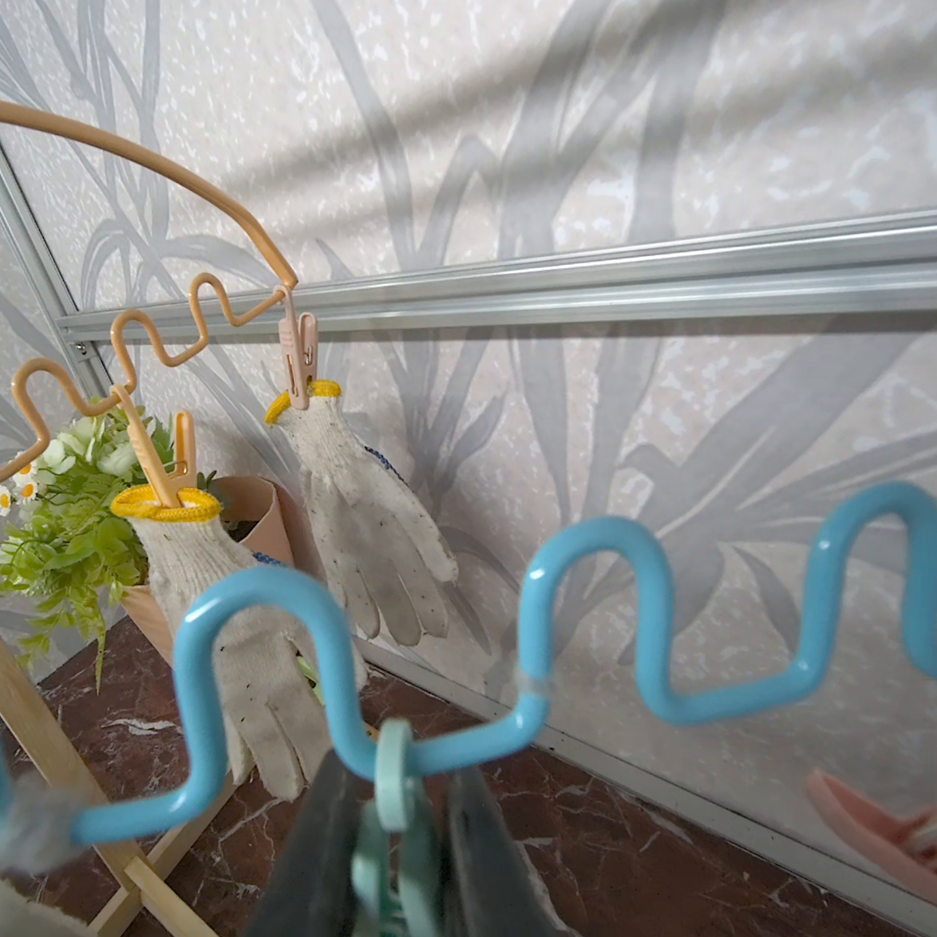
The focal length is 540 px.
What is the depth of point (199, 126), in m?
0.450
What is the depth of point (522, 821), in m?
0.438
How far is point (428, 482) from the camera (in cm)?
48.2
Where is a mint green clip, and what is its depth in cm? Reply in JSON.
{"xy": [387, 905], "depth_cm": 7.2}
